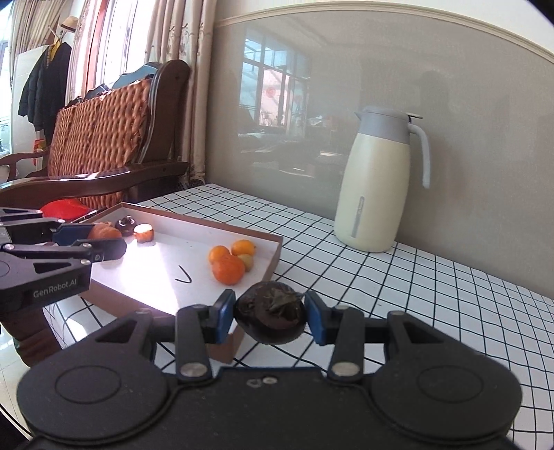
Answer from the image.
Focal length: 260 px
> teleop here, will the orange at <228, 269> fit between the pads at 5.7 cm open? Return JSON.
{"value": true}
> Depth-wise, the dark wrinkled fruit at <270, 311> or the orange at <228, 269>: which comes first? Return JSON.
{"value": "dark wrinkled fruit"}
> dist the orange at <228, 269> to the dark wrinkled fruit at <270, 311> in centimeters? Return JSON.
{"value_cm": 21.3}
